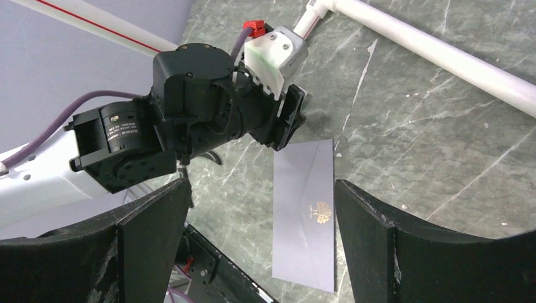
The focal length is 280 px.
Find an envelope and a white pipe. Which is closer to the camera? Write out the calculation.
Envelope: pixel (304, 209), depth ≈ 42.9 cm
White pipe: pixel (501, 84), depth ≈ 28.3 cm
Comparison: 28.3 < 42.9
Closer: white pipe
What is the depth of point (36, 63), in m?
0.53
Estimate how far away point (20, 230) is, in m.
0.60
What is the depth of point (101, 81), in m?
0.62
